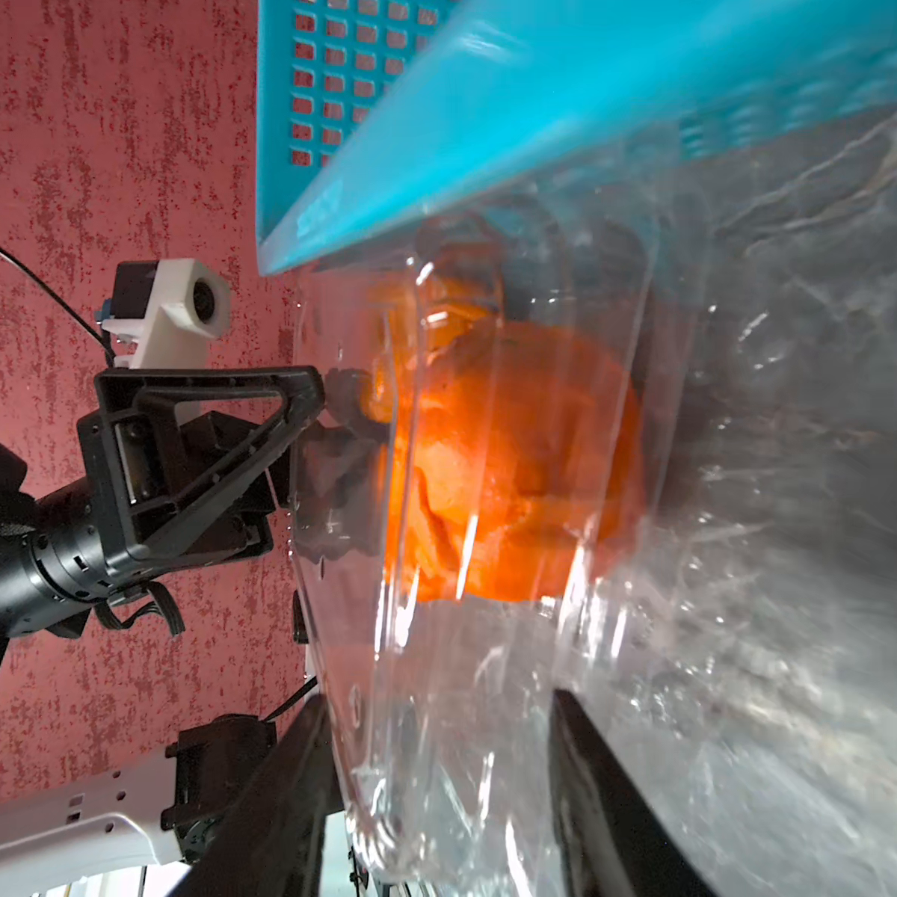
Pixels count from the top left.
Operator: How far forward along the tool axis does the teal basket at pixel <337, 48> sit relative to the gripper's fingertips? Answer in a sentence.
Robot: The teal basket at pixel <337, 48> lies ahead of the gripper tips, along the gripper axis, by 8.9 inches.
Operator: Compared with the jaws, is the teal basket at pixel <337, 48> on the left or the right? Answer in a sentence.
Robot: The lateral correction needed for the teal basket at pixel <337, 48> is to the left.
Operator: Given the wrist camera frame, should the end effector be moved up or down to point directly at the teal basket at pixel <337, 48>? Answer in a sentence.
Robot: To aim directly at the teal basket at pixel <337, 48>, the end effector must shift, in its own camera frame, up.
